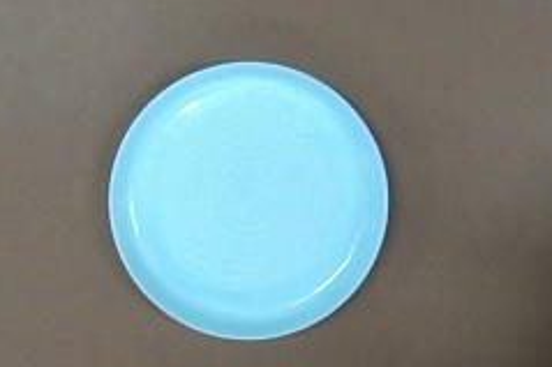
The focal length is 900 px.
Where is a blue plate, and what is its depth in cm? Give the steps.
Pixel: (248, 174)
Edges: (109, 200), (386, 200)
Size in the image = 386 − 109 = 277 px
True size ≈ 18.5 cm
Depth = focal length × true size / size in the image = 900 × 18.5 / 277 = 60.1 cm
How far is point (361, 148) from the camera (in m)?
0.59
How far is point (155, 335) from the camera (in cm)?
63.2
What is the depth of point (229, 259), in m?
0.61
